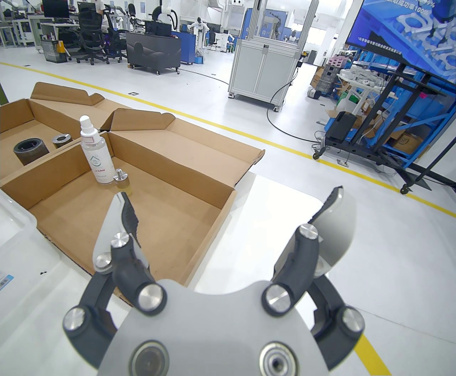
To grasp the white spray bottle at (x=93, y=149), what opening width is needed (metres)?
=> 0.040 m
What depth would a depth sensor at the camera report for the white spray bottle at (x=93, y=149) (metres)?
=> 0.300 m
